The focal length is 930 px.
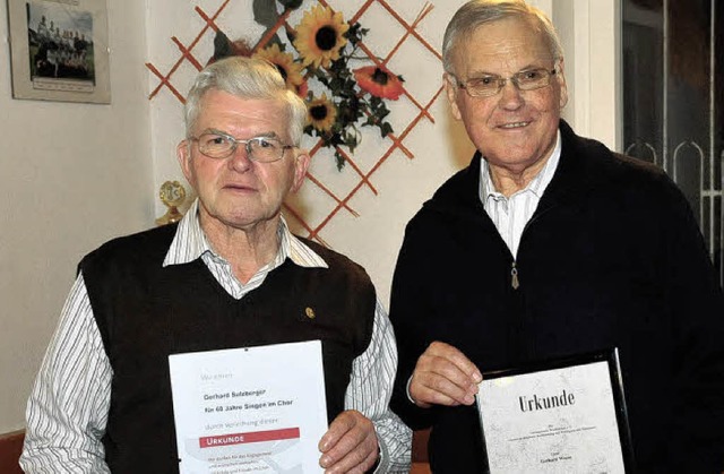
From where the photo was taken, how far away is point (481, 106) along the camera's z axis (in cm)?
159

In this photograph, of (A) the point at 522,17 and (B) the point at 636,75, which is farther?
(B) the point at 636,75

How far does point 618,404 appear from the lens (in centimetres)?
145

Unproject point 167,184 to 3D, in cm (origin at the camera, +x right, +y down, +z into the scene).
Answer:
(-60, -16, 289)

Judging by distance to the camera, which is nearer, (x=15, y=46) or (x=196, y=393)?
(x=196, y=393)

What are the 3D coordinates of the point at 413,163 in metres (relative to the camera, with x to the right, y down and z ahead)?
(0.16, -0.22, 2.82)

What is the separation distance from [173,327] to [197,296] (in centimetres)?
6

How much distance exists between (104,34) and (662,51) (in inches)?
64.1

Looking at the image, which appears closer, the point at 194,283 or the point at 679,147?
the point at 194,283

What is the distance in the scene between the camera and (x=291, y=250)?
65.9 inches

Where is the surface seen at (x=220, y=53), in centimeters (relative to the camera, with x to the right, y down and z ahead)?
(-45, -58, 295)

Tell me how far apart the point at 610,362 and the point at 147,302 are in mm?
758

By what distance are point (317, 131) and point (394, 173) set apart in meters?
0.27

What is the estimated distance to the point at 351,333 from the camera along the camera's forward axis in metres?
1.66

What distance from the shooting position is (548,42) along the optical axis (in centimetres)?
159

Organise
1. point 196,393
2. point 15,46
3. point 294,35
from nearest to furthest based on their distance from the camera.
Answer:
point 196,393, point 15,46, point 294,35

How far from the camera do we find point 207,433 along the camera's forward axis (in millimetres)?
1453

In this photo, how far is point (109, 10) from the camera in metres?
2.82

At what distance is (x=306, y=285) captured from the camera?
1643mm

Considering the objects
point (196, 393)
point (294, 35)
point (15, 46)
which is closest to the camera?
point (196, 393)

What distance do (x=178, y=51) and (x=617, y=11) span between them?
1366mm

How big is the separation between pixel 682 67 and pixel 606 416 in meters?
1.49

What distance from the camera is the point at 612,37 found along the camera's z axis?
270 centimetres
